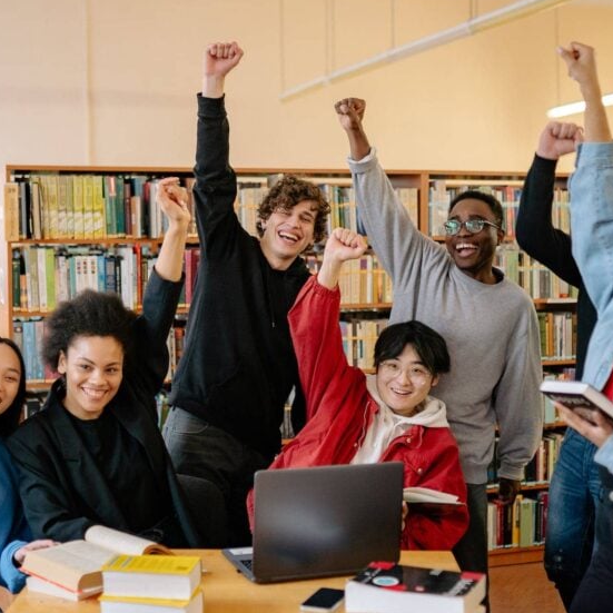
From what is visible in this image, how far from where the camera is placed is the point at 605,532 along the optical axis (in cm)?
199

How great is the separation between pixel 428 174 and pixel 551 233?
9.08 ft

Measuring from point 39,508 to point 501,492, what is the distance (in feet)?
4.61

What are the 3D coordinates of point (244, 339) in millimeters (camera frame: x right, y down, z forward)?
(-182, 98, 2674)

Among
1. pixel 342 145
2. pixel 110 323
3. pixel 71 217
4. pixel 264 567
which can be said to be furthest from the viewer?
pixel 342 145

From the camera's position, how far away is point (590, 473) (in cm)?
249

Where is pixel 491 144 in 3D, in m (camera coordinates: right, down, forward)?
(1.42, -1.25, 7.04)

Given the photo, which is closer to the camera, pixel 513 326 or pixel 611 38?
pixel 513 326

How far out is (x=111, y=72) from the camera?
6.35 metres

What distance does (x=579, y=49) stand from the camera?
2016mm

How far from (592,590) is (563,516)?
58cm

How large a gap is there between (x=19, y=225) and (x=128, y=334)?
2.53 m

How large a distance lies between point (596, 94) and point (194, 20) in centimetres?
488

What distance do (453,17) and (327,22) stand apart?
1.00 metres

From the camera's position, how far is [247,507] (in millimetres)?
2604

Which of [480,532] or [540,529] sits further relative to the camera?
[540,529]

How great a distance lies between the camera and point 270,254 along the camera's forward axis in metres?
2.79

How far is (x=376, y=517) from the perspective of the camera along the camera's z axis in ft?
6.71

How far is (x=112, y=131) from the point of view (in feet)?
20.9

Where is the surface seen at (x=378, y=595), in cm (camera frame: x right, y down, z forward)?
(14, 57, 180)

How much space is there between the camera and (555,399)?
1746mm

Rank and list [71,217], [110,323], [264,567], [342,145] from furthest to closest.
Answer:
1. [342,145]
2. [71,217]
3. [110,323]
4. [264,567]

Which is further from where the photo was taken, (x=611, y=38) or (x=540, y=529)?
(x=611, y=38)
